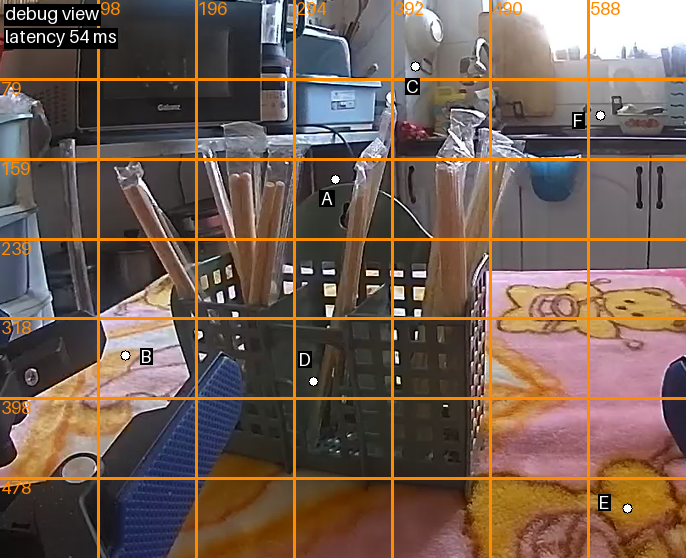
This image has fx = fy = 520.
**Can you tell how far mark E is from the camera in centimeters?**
22.3

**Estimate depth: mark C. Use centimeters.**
197.8

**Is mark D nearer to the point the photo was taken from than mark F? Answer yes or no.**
yes

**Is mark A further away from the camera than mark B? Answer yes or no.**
yes

